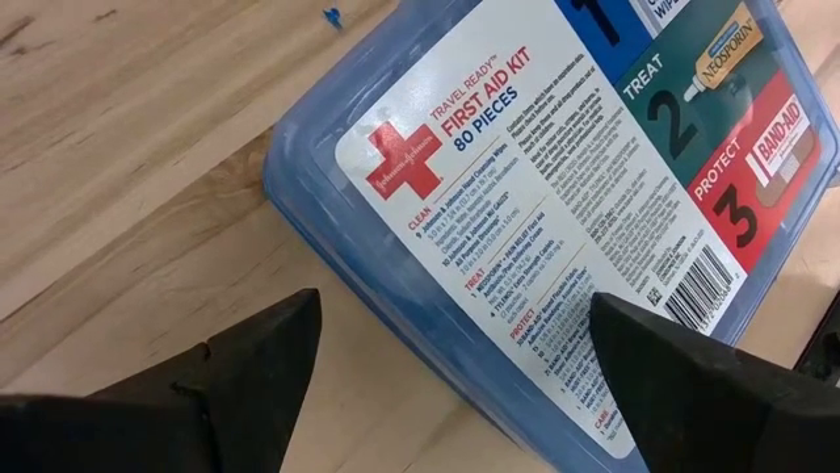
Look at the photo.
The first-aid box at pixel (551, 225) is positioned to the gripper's right.
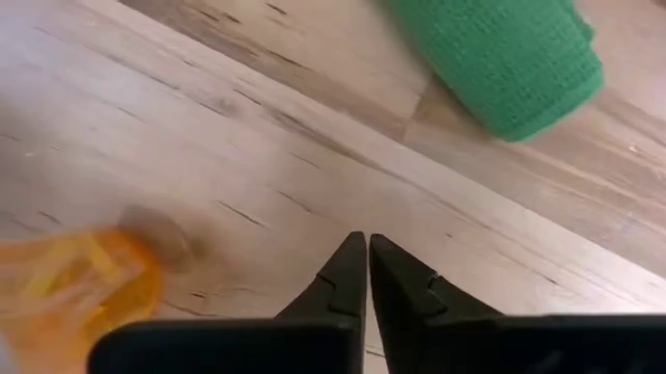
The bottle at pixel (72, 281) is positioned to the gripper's left.
